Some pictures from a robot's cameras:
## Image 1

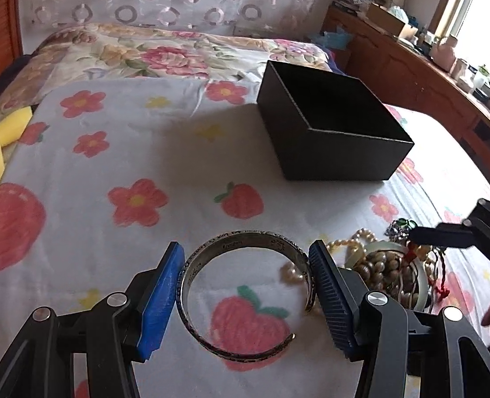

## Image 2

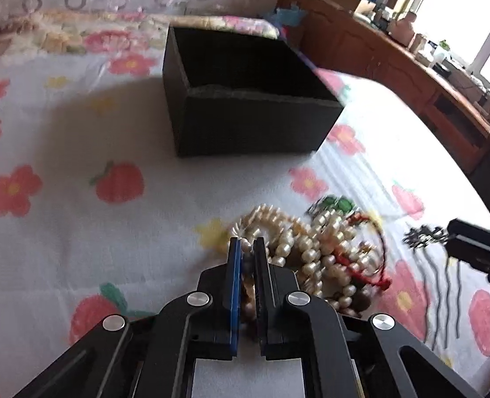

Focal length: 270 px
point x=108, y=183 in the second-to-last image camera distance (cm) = 19.3
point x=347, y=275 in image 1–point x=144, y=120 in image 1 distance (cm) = 23.5
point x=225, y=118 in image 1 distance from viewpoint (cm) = 27.7
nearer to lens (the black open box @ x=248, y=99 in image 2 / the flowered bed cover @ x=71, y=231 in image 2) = flowered bed cover
